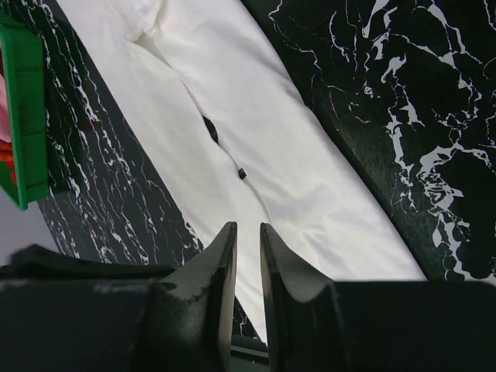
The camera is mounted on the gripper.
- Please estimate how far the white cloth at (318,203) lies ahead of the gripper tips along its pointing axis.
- Estimated 10.2 cm.
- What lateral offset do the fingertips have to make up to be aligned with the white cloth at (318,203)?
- Approximately 6.9 cm to the right.
